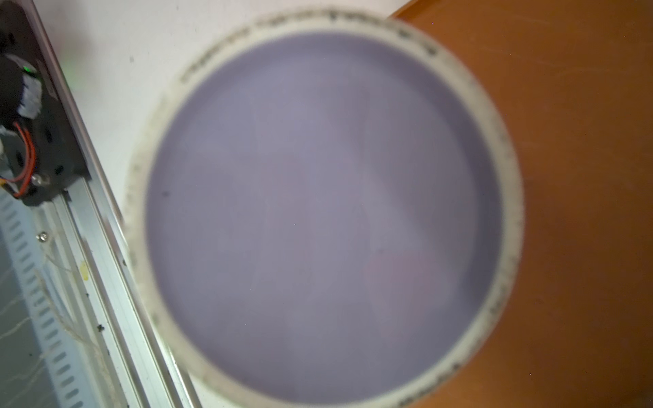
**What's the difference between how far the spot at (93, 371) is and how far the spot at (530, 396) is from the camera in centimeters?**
Around 6.5 cm, I think.

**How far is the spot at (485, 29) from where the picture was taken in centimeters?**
It's 15.1 cm away.

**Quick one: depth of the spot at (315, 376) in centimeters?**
Somewhere near 6.9 cm.

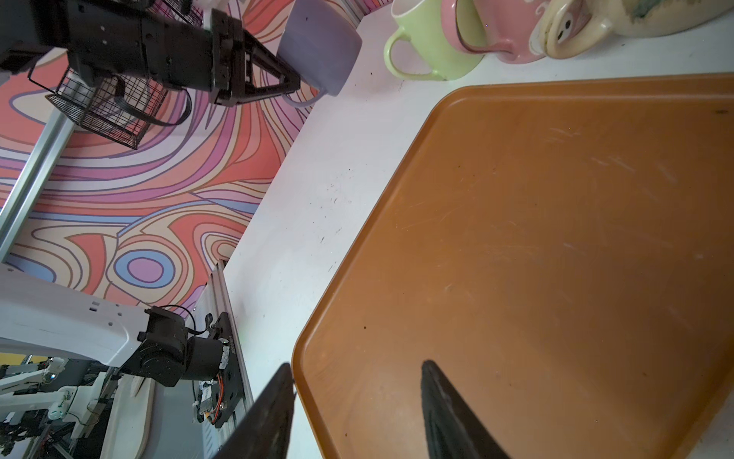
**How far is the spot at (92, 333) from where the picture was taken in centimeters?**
It's 31.0 cm away.

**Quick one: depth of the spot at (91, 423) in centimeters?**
Somewhere near 88.5 cm.

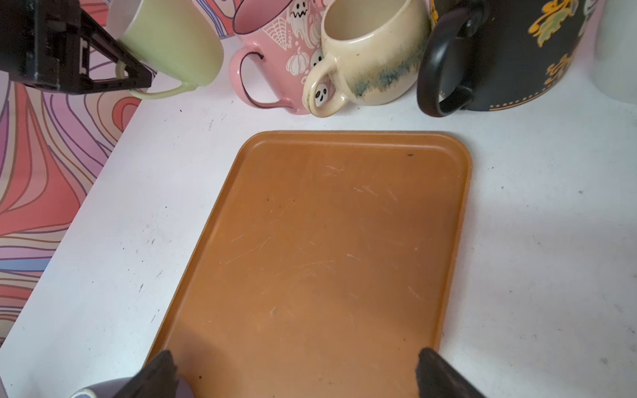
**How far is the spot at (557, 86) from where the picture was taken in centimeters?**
It's 24.4 cm away.

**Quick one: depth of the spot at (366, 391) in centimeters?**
Somewhere near 19.5 cm.

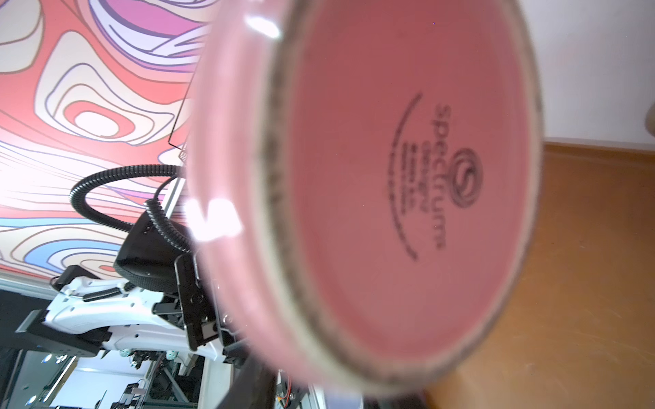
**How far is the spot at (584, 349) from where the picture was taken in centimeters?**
It's 17.8 cm away.

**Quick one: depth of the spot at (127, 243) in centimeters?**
Somewhere near 20.3 cm.

